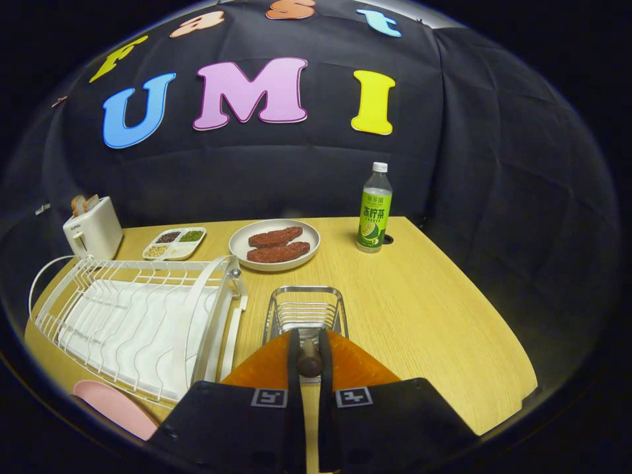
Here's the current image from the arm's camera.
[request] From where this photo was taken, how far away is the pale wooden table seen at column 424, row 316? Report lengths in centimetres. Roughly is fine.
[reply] 29 cm.
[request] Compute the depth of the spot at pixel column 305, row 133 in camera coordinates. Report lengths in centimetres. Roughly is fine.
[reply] 59 cm.
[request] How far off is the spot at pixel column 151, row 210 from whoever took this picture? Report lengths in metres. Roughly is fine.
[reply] 0.60 m.
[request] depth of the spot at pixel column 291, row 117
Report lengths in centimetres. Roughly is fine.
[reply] 56 cm.
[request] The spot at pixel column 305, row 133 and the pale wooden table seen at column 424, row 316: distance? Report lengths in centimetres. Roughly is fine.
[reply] 62 cm.
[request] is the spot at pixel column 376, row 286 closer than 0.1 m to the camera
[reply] No.
